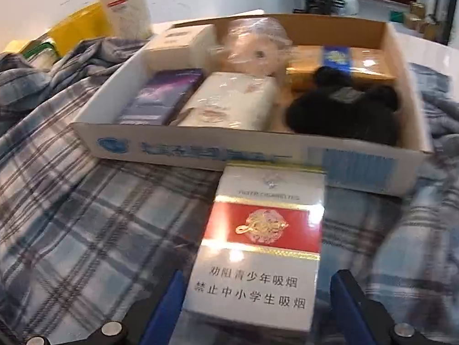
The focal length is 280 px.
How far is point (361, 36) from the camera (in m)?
0.232
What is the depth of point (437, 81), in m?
0.237
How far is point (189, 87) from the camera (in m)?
0.213
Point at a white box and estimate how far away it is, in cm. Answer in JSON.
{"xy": [257, 262], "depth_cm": 11.6}
